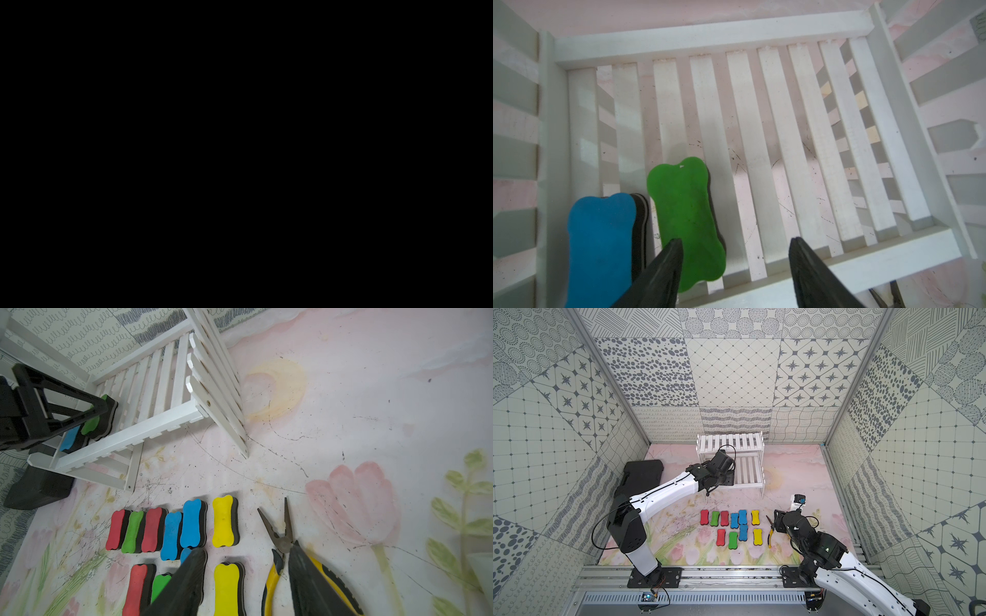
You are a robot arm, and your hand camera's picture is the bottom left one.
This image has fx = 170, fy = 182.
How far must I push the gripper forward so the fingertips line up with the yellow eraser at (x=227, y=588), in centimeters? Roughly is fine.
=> 7
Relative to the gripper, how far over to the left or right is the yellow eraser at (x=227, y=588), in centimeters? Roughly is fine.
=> left by 2
